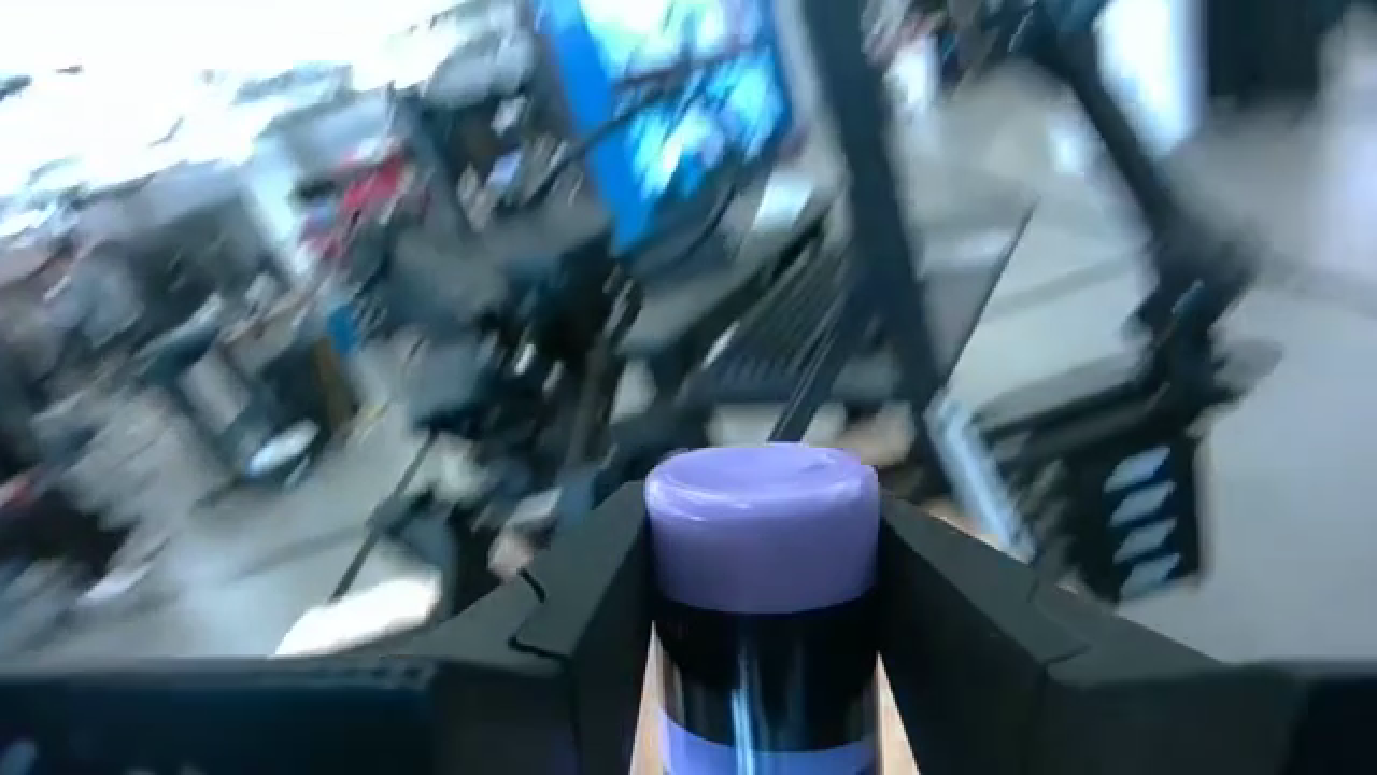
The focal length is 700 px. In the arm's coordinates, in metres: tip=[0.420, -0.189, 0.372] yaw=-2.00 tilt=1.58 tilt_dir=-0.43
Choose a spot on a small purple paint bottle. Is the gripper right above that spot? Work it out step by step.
Small purple paint bottle: pixel (762, 593)
Spot straight below the gripper: (759, 515)
Gap right in the image ~ -0.001 m
Gap up in the image ~ -0.024 m
Image right, in the arm's axes = (cos(yaw), sin(yaw)) = (cos(-2.00), sin(-2.00)) = (-0.416, -0.909)
Image up, in the arm's axes = (-sin(yaw), cos(yaw)) = (0.909, -0.416)
Move = gap right * image right + gap up * image up = -0.001 * (-0.416, -0.909) + (-0.024) * (0.909, -0.416) = (-0.021, 0.011) m
Goal = tip + move = (0.420, -0.189) + (-0.021, 0.011) = (0.399, -0.178) m
Distance to move = sqrt((-0.021)**2 + 0.011**2) = 0.024 m
Lined up (within 0.02 m)? 0.024 >= 0.02, so no
